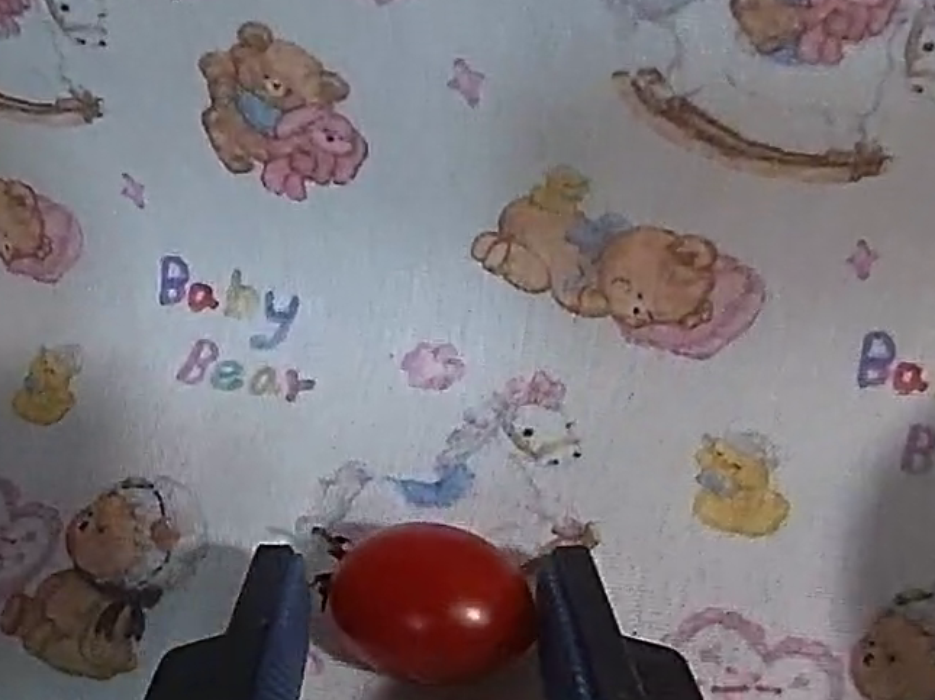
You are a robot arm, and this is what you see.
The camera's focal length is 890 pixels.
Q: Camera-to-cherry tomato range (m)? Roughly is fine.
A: About 0.11 metres.
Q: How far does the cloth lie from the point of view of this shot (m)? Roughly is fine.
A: Around 0.13 metres.
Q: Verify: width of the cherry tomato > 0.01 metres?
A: Yes.
